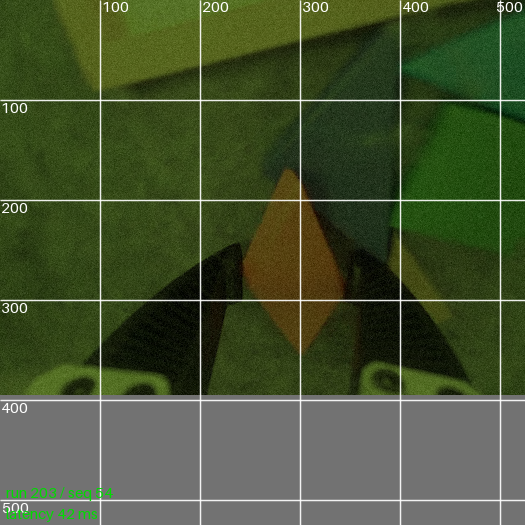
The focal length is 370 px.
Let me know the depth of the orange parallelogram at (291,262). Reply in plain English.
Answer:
About 10.5 centimetres from the camera.
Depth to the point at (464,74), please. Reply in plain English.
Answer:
The camera is 8.4 centimetres from the point at (464,74).
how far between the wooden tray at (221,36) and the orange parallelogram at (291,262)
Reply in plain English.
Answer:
About 6.1 centimetres apart.
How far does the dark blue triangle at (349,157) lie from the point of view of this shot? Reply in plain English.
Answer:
Roughly 9.7 centimetres.
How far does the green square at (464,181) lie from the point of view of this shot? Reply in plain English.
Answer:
Roughly 9.5 centimetres.
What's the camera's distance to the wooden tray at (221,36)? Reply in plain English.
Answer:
I'd say 8.4 centimetres.
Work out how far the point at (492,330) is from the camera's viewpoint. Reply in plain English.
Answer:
It's 12.7 centimetres away.
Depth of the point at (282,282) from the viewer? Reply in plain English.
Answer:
The camera is 10.7 centimetres from the point at (282,282).
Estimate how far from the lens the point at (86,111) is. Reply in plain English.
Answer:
Around 10.6 centimetres.
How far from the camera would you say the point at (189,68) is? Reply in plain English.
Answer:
Somewhere near 8.8 centimetres.
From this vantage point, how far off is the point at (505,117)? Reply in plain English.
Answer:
8.8 centimetres from the camera.
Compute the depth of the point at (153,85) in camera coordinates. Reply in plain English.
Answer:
About 10.1 centimetres from the camera.
